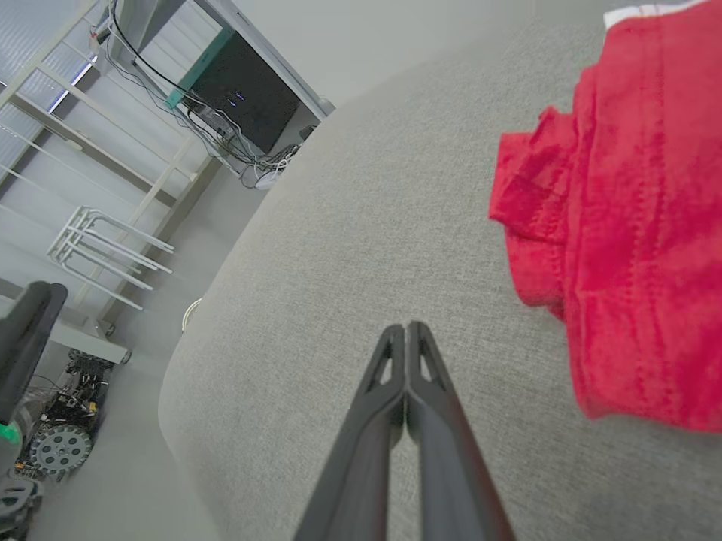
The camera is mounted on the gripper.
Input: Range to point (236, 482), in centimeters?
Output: 23.6 centimeters
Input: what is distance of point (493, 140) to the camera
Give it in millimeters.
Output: 218 millimeters
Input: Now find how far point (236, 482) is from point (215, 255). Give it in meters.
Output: 2.007 meters
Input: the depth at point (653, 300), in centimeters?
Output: 7.5 centimeters
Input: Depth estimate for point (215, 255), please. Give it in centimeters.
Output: 210.4 centimeters
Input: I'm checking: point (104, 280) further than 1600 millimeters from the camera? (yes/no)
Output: Yes
